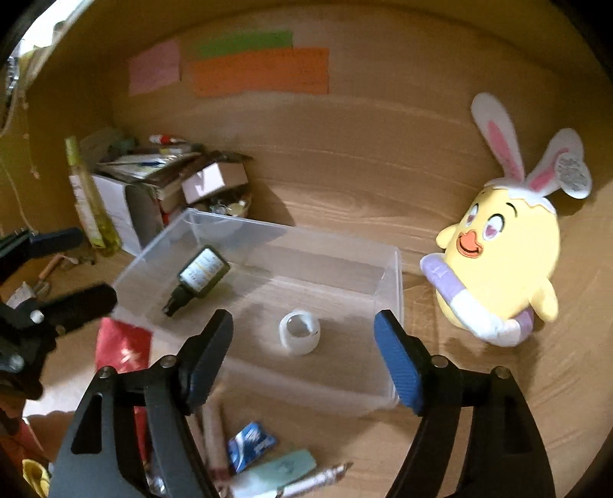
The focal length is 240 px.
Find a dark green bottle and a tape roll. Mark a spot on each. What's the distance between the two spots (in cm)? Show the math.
Dark green bottle: pixel (205, 270), depth ≈ 24.3 cm
Tape roll: pixel (299, 327), depth ≈ 22.3 cm
Offset in the image plane ≈ 11.5 cm
Depth offset = 24.3 − 22.3 = 2.0 cm
Straight-line distance = √(offset in the image plane² + depth offset²) = √(11.5² + 2.0²) = 11.7 cm
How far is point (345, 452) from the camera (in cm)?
14.5
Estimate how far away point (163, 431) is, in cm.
4.1
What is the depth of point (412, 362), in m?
0.071
